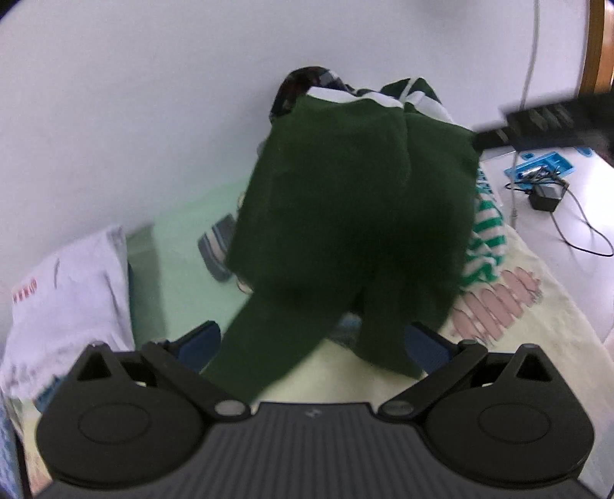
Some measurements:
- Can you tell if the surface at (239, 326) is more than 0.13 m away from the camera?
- yes
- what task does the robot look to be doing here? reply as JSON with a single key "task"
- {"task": "handling or sorting clothes on a bed"}
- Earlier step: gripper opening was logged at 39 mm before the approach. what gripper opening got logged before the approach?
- 39 mm
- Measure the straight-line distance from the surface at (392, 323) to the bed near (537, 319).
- 0.162 m
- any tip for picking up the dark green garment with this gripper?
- Pinch a raised fold of the fabric and lift slowly so it doesn't drag the other clothes along.
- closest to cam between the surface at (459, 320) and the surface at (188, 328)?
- the surface at (459, 320)
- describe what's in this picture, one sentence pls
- A black two-jaw gripper is in front of a bed with a dark green garment and other clothes piled on it, next to a white wall.
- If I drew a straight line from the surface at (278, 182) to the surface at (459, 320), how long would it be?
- 0.215 m
